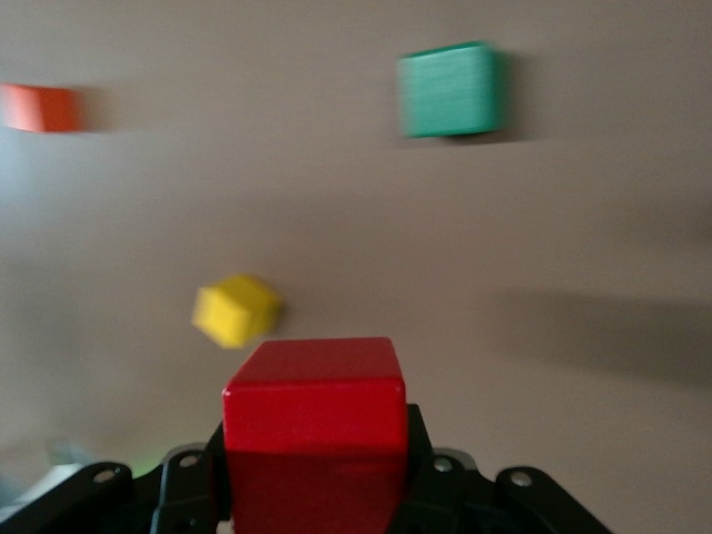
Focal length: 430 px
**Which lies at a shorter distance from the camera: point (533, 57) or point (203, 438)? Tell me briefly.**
Point (533, 57) is in front.

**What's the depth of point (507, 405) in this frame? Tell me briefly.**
Roughly 33.8 cm.

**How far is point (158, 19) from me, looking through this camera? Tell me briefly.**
Approximately 39.9 cm.

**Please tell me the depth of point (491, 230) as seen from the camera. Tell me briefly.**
30.6 cm or so.

